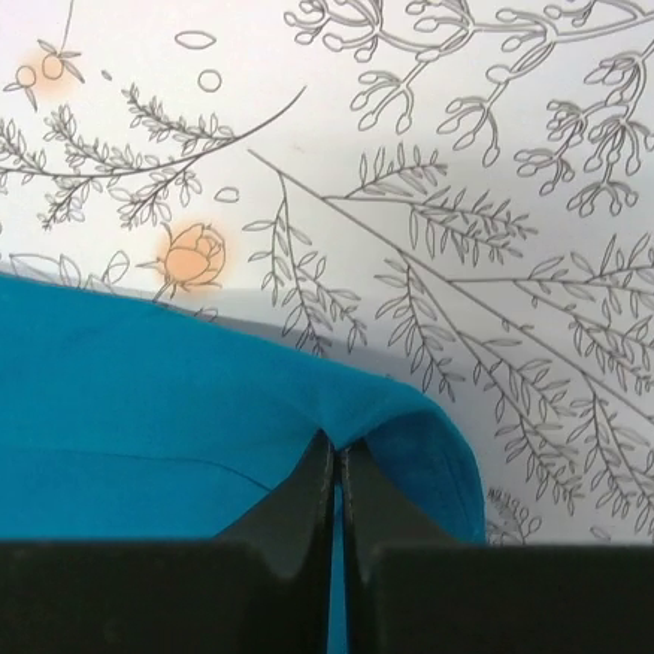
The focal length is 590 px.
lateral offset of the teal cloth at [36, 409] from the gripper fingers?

Left: 0.096 m

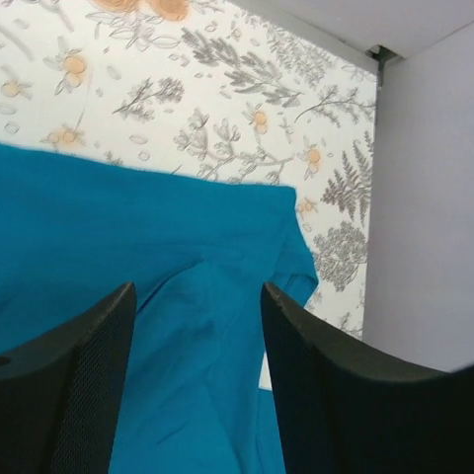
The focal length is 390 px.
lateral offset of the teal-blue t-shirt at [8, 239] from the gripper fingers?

Left: 0.102 m

